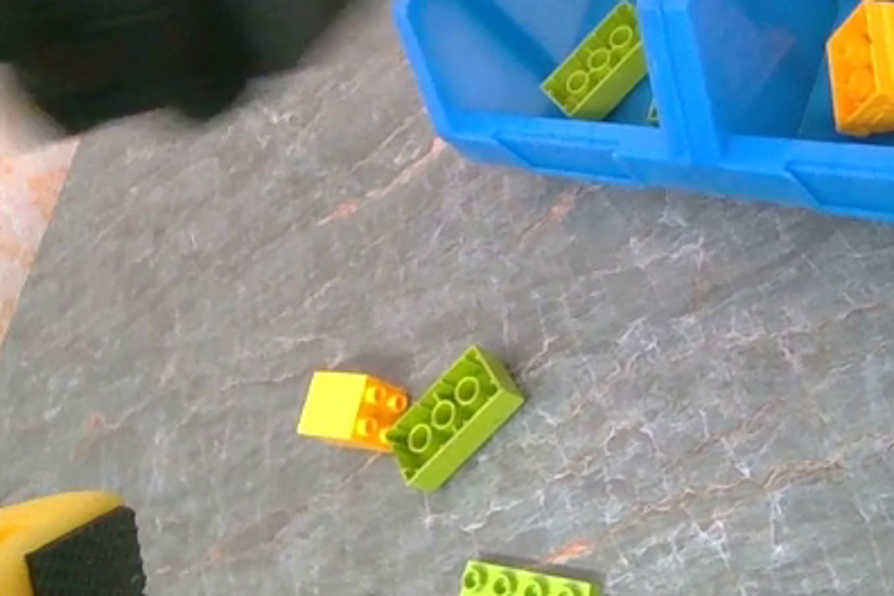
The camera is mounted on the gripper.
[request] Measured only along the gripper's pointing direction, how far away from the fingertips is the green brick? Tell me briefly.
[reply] 25.4 cm forward.
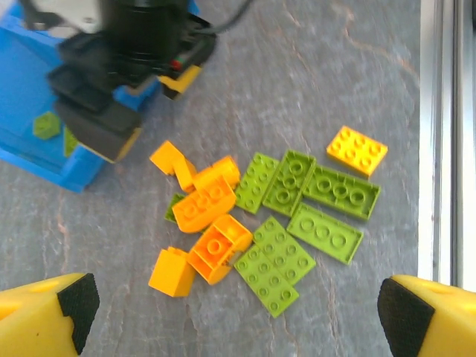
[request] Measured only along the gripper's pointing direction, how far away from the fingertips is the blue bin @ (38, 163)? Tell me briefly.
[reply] 25.4 cm forward.
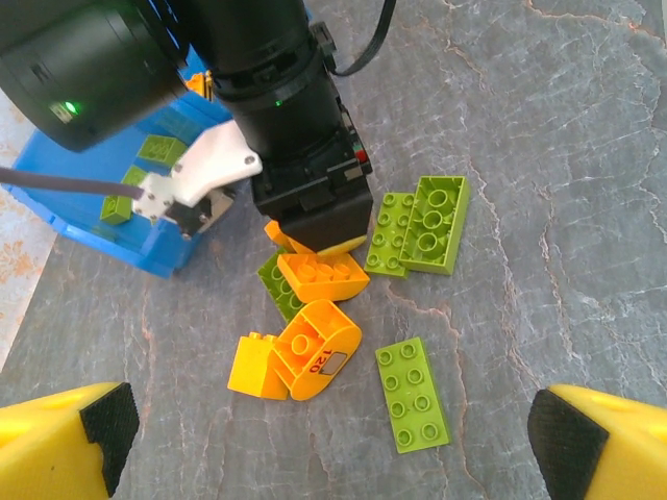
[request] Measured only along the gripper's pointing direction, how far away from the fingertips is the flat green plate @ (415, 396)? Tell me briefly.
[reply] 11.7 cm forward.
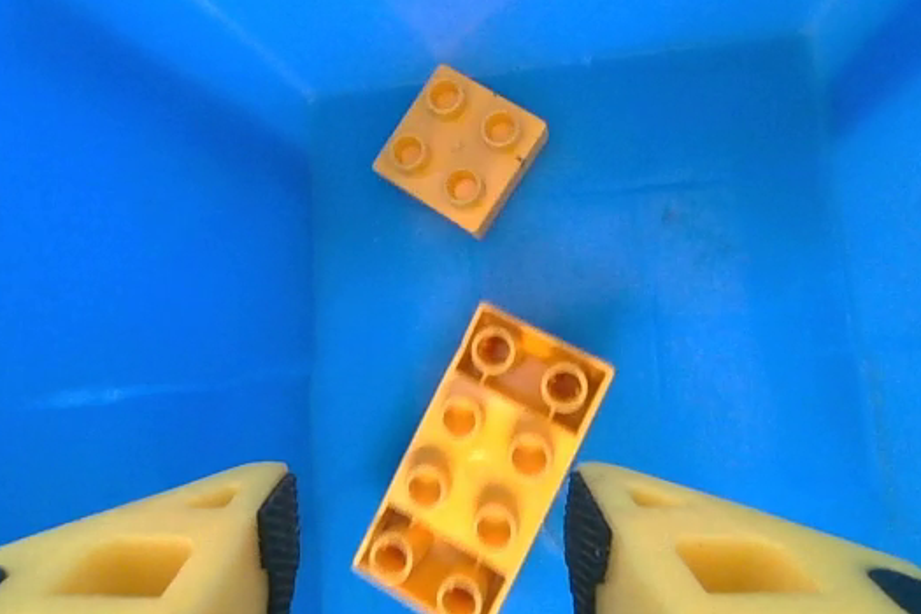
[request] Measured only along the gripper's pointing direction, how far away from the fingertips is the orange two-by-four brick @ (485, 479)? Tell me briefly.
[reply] 3.8 cm forward.
